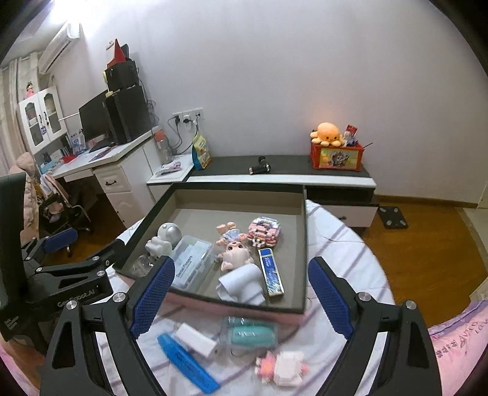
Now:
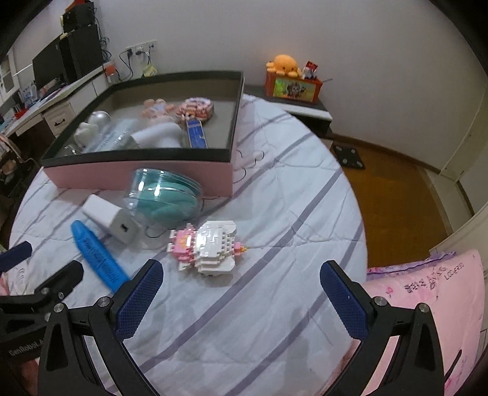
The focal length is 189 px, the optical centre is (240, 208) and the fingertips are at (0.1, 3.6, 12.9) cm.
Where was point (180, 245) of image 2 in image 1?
[264, 369]
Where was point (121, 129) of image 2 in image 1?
[197, 253]
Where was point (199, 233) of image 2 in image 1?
[278, 361]
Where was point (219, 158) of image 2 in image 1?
[296, 313]
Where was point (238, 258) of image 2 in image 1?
[303, 374]
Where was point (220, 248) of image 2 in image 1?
[293, 371]
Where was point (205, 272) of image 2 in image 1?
[281, 385]
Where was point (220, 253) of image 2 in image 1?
[293, 375]
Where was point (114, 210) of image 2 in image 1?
[209, 344]
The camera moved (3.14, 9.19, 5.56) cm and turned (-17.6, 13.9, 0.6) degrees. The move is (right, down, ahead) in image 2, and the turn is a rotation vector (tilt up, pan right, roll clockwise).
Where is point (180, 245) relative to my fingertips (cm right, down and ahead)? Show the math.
In image 1: (264, 369)
Lens distortion: too large to triangulate
Depth by eye ≈ 13.6 cm
Right of the camera ≈ -4.5 cm
Down from the camera ≈ 2.8 cm
From the fingertips = (right, down, depth) - fingertips = (-4.5, 2.8, 13.6) - (0.1, 3.6, 12.9) = (-4.6, -0.8, 0.7) cm
Between the fingers? maybe
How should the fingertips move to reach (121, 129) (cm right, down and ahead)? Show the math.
In image 1: (197, 253)
Lens distortion: too large to triangulate
Depth by eye ≈ 19.6 cm
Right of the camera ≈ -15.6 cm
Down from the camera ≈ -10.6 cm
From the fingertips = (right, down, depth) - fingertips = (-15.6, -10.6, 19.6) - (0.1, 3.6, 12.9) = (-15.7, -14.2, 6.7) cm
Between the fingers? no
